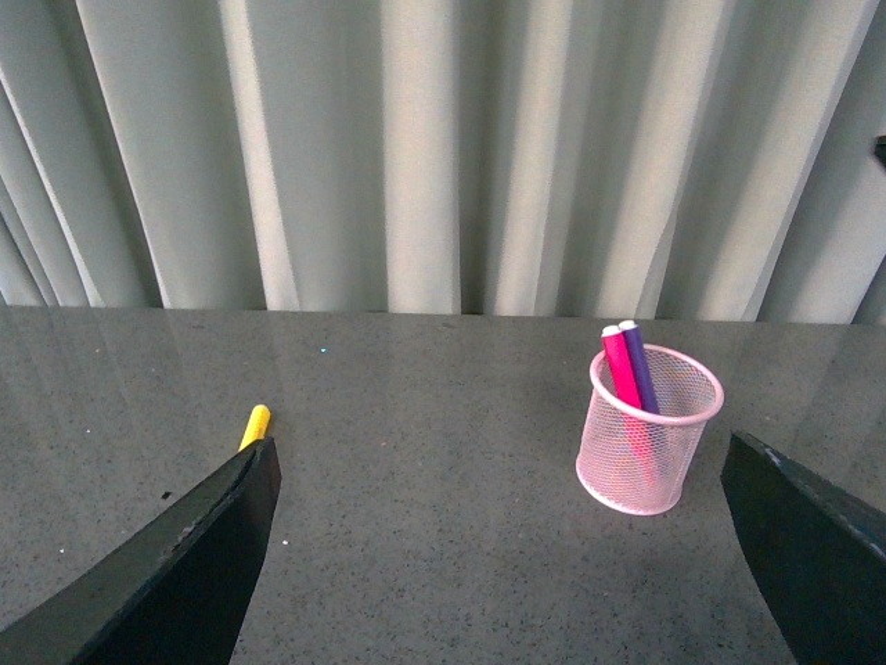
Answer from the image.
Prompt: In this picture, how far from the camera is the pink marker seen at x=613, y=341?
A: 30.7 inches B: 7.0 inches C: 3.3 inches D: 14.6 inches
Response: D: 14.6 inches

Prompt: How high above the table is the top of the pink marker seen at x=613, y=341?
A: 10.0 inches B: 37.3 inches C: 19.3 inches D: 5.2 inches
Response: D: 5.2 inches

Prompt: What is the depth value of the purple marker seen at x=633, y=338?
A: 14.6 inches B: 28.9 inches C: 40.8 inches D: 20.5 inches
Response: A: 14.6 inches

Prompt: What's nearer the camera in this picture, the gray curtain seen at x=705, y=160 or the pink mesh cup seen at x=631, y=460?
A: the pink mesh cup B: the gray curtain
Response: A: the pink mesh cup

